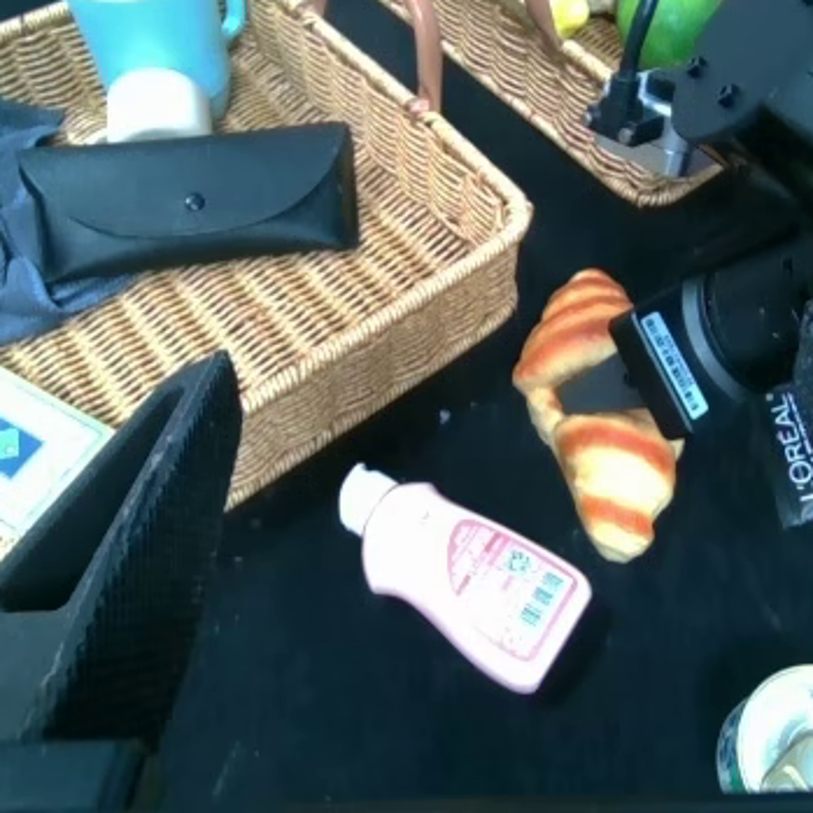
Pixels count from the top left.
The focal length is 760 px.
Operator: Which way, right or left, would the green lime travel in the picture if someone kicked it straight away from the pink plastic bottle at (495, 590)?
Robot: Right.
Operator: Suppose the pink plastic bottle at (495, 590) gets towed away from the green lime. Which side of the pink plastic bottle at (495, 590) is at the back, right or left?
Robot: Right.
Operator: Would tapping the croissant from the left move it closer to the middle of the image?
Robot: No.
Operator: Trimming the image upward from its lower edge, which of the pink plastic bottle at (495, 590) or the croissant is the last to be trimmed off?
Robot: The croissant.
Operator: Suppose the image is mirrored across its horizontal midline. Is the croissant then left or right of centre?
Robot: Right.
